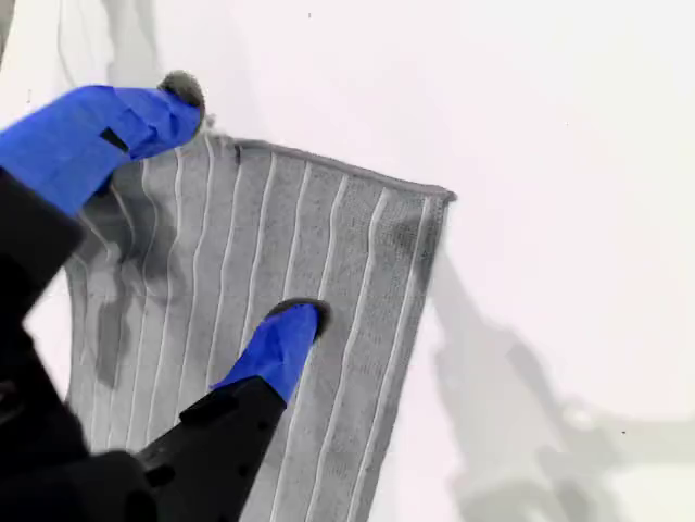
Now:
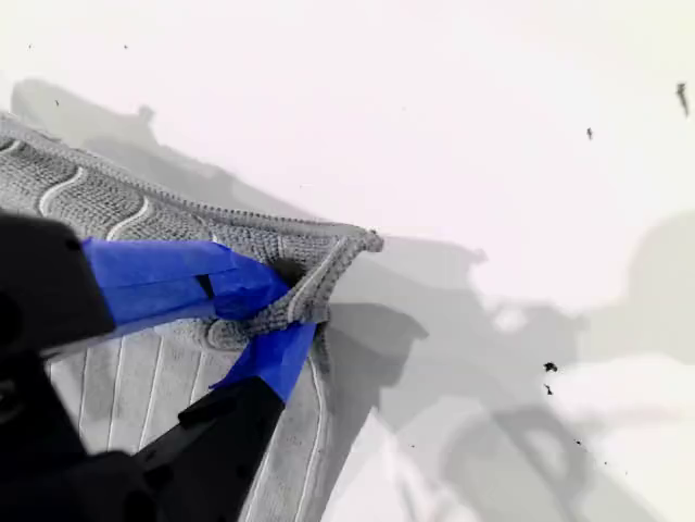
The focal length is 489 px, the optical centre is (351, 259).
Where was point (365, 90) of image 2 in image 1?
out of view
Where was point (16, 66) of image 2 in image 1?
out of view
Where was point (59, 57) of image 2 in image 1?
out of view
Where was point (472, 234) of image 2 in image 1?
out of view
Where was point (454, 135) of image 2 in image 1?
out of view
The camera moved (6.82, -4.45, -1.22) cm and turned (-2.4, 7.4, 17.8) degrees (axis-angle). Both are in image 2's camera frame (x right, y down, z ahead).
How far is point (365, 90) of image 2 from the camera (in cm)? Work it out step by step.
In image 1: out of view, so can't triangulate
Estimated depth ≈ 17.9 cm
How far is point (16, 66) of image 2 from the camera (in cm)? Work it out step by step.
In image 1: out of view, so can't triangulate
Estimated depth ≈ 28.2 cm
